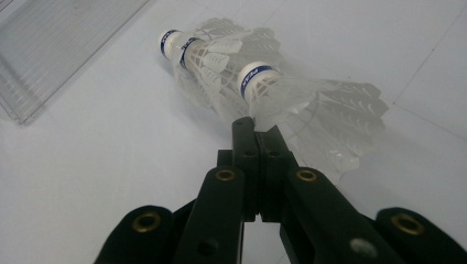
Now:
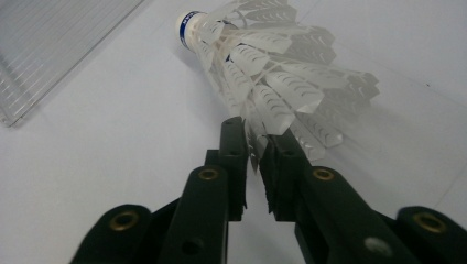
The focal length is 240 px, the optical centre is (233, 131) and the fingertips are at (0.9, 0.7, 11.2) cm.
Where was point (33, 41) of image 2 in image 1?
[38, 52]
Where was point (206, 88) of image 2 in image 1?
[183, 90]
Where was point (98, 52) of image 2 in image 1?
[95, 60]
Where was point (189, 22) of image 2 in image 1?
[168, 40]
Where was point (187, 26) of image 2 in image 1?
[167, 43]
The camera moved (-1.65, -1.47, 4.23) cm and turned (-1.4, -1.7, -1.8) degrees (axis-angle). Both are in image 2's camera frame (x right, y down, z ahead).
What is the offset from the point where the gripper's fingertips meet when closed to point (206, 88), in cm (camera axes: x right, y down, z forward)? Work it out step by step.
In image 1: (183, 90)
Lens distortion: small
With the camera's turn undone = (183, 90) rotated by (1.4, 1.7, 1.8) degrees = (192, 83)
Parallax in x = 192 - 206 = -14 px
Pixels from centre = 192 - 233 = -41 px
Depth = (focal length · move right - pixels from centre · move ahead) / parallax = (240 · (-1.65) - (-41) · 4.23) / (-14) = (-396 - (-173.43)) / (-14) = -222.57 / (-14) = 15.9 cm
Right of the camera = (x - centre x) · depth / focal length = (206 - 233) · 15.9 / 240 = -1.8 cm
Down from the camera = (y - centre y) · depth / focal length = (88 - 131) · 15.9 / 240 = -2.8 cm
Offset = (right, down, depth) - fingertips = (-1.8, -2.8, 15.9) - (0.9, 0.7, 11.2) = (-2.7, -3.5, 4.7) cm
Is that point where the fingertips would close? no
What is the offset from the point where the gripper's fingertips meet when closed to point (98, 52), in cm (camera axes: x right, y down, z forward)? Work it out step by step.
In image 1: (95, 60)
Lens distortion: small
With the camera's turn undone = (95, 60) rotated by (1.4, 1.7, 1.8) degrees = (106, 51)
Parallax in x = 106 - 98 = 8 px, too small to triangulate
Depth ≈ 19.7 cm
Right of the camera = (x - centre x) · depth / focal length = (98 - 233) · 19.7 / 240 = -11.1 cm
Down from the camera = (y - centre y) · depth / focal length = (52 - 131) · 19.7 / 240 = -6.5 cm
Offset = (right, down, depth) - fingertips = (-11.1, -6.5, 19.7) - (0.9, 0.7, 11.2) = (-12.0, -7.2, 8.5) cm
Is that point where the fingertips would close? no
